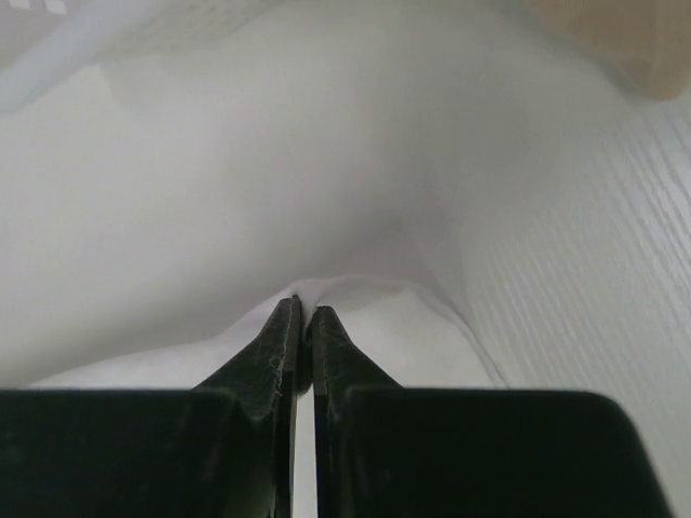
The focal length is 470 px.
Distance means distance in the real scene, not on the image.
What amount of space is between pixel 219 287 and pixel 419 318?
11.3 cm

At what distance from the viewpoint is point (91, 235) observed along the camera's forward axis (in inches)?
11.55

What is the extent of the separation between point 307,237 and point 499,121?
0.328 feet

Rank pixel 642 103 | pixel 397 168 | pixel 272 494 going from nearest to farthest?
1. pixel 272 494
2. pixel 642 103
3. pixel 397 168

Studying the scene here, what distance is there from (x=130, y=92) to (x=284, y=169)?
111 mm

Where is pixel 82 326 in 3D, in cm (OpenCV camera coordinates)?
(-18.3, 4.7, 31.3)

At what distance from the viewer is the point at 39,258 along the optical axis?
321 mm

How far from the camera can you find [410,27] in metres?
0.193

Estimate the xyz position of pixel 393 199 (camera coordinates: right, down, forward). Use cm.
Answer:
(2.1, -2.7, 20.9)

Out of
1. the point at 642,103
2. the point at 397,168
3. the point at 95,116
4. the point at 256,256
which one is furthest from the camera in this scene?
the point at 95,116

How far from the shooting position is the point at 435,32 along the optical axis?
0.190 meters

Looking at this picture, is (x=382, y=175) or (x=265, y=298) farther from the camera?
(x=265, y=298)

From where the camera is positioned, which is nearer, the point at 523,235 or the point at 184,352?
the point at 523,235

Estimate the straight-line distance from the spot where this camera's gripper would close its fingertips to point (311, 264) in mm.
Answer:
83

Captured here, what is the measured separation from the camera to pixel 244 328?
254 millimetres

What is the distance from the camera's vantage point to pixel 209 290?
26.0 cm

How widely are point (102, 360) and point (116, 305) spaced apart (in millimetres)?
46

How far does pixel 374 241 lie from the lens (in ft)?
0.708

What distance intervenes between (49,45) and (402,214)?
0.144 m

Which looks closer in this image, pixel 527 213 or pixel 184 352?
pixel 527 213

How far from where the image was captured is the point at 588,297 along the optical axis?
185 millimetres

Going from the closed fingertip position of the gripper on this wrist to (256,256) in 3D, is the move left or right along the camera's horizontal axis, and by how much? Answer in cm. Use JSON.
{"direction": "left", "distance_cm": 3.4}

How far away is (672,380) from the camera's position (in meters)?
0.179

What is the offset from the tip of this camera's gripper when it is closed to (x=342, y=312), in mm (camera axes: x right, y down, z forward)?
(11, 8, 77)

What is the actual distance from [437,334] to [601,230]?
7.7cm

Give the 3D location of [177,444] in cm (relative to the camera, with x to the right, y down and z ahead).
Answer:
(-1.1, 1.3, 3.1)

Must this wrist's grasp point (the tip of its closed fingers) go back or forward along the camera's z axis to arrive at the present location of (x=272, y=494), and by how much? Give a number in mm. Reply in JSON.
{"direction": "back", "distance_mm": 87}
